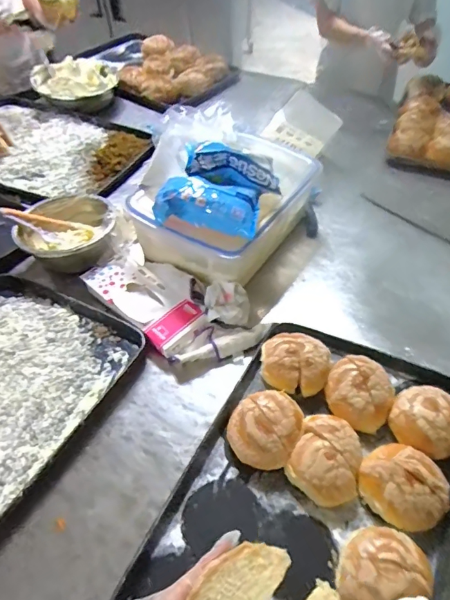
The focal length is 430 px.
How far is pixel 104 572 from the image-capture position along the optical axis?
0.61 meters

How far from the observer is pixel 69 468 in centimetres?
69.6

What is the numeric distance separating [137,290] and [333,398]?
1.481 feet

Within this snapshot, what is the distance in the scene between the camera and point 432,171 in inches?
46.70

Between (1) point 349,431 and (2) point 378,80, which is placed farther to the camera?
(2) point 378,80

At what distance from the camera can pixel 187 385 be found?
799mm

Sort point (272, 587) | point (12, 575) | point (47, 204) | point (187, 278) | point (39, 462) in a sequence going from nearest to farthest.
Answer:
point (272, 587)
point (12, 575)
point (39, 462)
point (187, 278)
point (47, 204)

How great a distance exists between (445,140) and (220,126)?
659mm

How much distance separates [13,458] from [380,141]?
1215 millimetres

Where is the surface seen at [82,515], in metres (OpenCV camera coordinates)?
(-0.207, 0.318, 0.655)

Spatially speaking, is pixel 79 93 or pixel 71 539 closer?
pixel 71 539

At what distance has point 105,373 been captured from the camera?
31.87 inches

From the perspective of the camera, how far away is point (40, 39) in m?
1.46

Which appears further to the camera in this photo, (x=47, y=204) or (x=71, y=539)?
(x=47, y=204)

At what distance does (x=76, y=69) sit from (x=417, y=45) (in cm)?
107.9

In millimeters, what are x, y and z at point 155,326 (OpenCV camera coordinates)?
(-129, 51, 847)

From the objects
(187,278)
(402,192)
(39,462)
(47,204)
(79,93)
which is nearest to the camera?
(39,462)

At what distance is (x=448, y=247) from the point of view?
100.4 centimetres

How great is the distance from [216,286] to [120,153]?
0.60 m

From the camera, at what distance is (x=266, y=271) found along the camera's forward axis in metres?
1.00

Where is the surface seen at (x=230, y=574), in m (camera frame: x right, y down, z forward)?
(0.006, 0.261, 0.407)

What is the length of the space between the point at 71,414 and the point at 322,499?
1.416 feet

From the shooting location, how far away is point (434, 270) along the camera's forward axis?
958mm
